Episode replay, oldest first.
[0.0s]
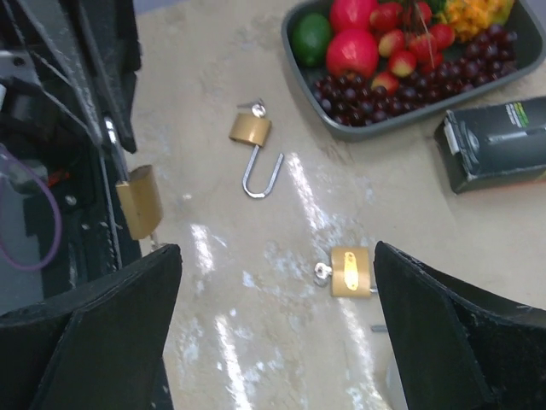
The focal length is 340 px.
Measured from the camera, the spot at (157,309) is 12.0 centimeters away.
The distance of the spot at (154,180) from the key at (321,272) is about 31.4 centimeters.
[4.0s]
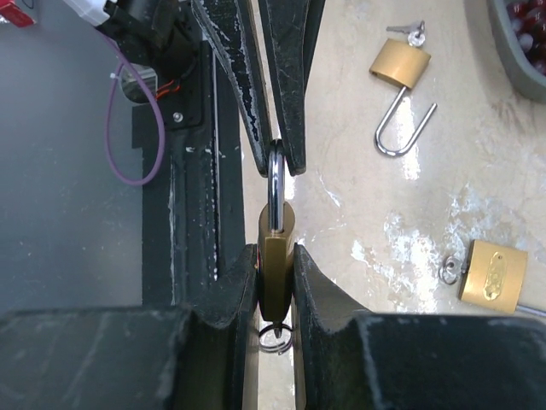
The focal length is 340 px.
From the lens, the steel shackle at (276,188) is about 10.9 centimeters away.
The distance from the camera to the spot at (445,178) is 38.0 centimeters.
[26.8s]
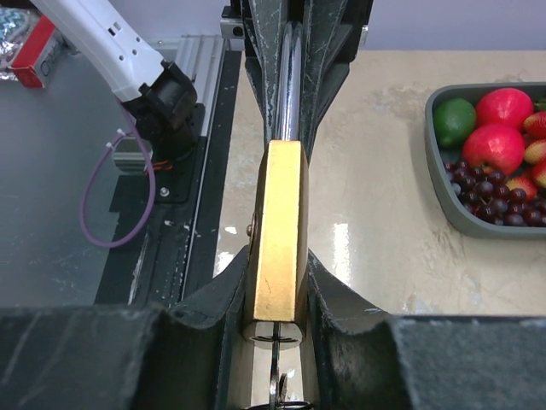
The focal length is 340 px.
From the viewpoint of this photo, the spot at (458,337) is 3.2 centimeters away.
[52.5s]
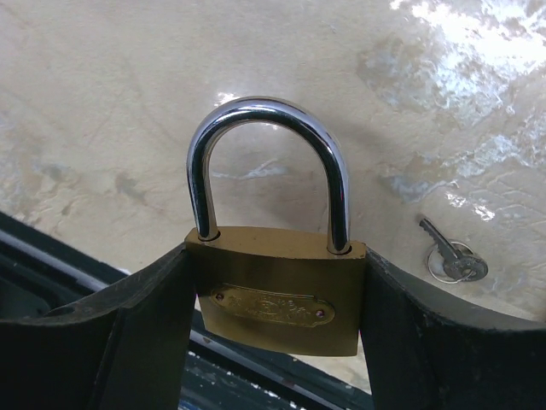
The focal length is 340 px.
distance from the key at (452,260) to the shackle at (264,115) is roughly 12.8 centimeters
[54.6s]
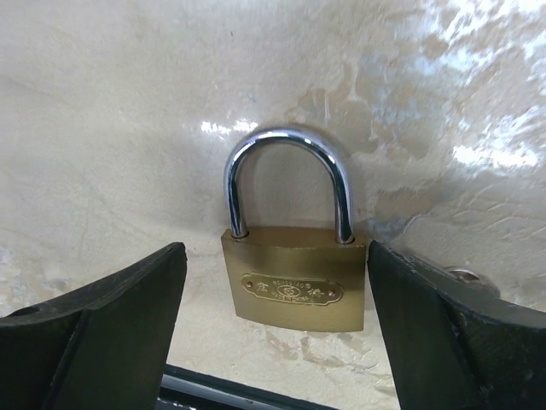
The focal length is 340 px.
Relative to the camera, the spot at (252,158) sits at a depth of 14.8 centimeters.
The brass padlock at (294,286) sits 15.5 centimeters from the camera.
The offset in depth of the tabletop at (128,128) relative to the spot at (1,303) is -10.2 centimeters.
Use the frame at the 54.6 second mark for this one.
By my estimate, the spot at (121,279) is 9.9 centimeters from the camera.
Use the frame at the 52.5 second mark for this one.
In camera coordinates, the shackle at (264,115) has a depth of 9.7 centimeters.
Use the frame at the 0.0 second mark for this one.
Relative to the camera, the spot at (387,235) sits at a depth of 46.8 centimeters.
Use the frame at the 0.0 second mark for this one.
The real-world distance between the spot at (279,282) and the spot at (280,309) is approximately 3.6 centimeters.
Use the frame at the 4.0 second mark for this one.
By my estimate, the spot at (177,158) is 47.0 centimeters from the camera.
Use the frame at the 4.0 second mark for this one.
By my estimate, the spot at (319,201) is 41.5 centimeters from the camera.
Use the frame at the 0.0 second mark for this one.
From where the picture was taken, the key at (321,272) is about 45.6 centimeters away.
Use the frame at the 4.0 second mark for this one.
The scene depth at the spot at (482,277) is 34.3 centimeters.
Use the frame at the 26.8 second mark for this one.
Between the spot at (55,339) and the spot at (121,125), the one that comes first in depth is the spot at (55,339).
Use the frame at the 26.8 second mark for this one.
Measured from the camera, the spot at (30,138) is 57.3 centimeters away.
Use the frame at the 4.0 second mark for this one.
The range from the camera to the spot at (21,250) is 52.4 centimeters.
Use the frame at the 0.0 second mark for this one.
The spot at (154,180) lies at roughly 18.8 centimeters from the camera.
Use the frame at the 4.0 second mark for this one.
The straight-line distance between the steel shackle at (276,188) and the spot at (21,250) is 58.6 centimeters.
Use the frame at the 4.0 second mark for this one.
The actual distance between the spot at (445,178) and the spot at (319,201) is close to 14.5 centimeters.
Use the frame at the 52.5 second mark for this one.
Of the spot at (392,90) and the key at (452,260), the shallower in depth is the spot at (392,90).
